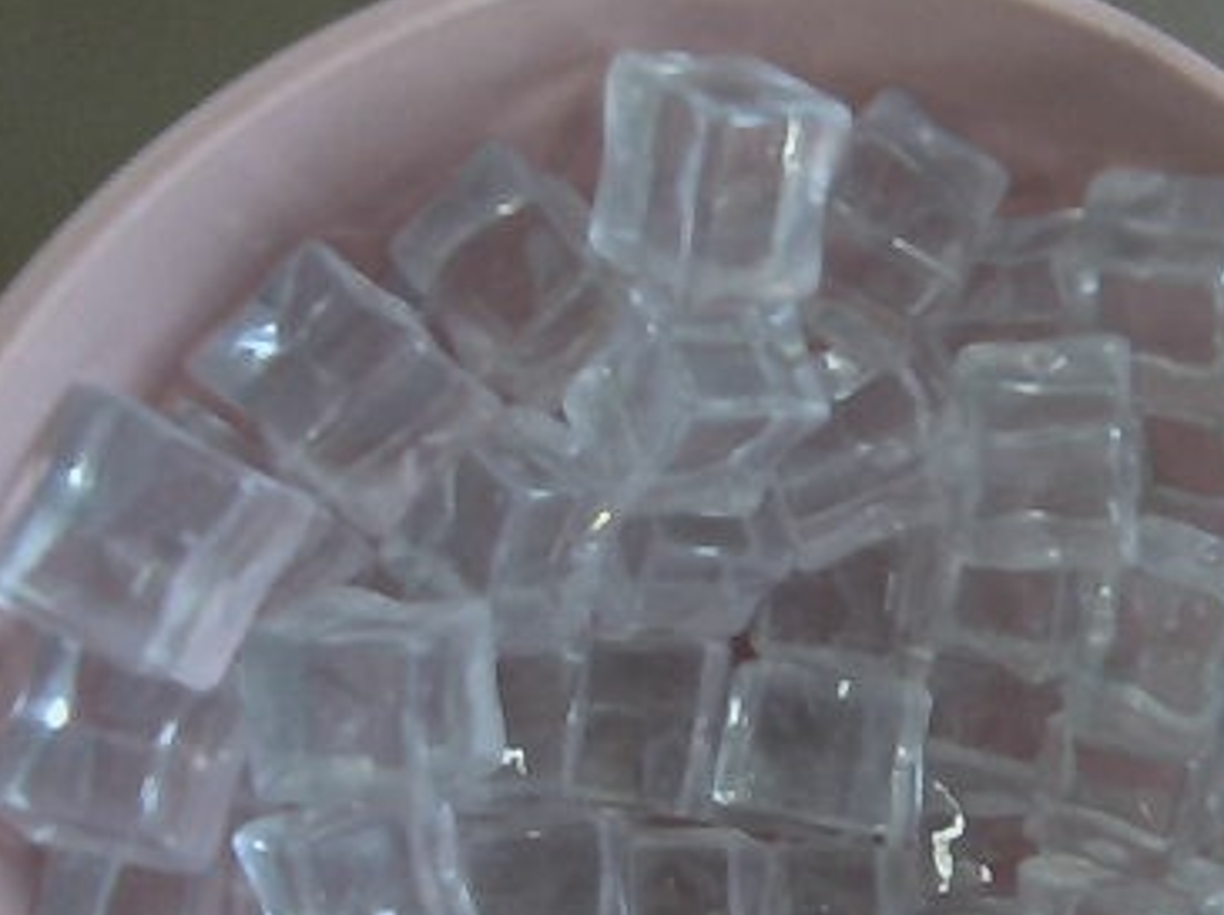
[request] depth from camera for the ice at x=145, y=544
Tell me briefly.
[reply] About 15.4 cm.
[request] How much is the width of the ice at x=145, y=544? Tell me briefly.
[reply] Maybe 2.5 cm.
